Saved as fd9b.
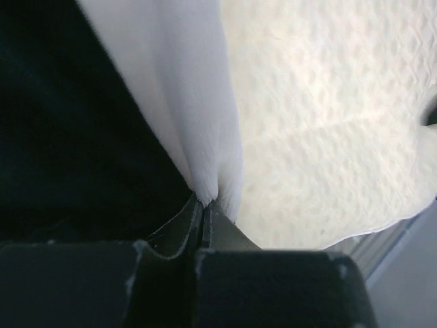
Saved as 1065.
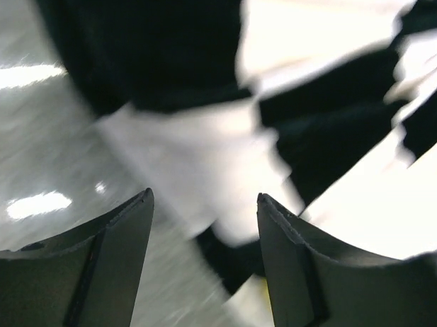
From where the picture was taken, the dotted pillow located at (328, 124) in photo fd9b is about 196 mm away.
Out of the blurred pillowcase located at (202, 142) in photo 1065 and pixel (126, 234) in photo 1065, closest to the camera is pixel (126, 234) in photo 1065.
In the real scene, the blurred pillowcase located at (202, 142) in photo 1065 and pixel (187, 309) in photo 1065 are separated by 201 mm, point to point.
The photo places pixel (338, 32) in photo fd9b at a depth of 180 mm.
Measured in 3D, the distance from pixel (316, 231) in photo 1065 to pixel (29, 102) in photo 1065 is 221 mm.
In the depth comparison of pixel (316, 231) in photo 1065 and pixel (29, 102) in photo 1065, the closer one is pixel (316, 231) in photo 1065.
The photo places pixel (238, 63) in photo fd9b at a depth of 156 mm.
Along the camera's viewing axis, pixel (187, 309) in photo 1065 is 324 mm out.
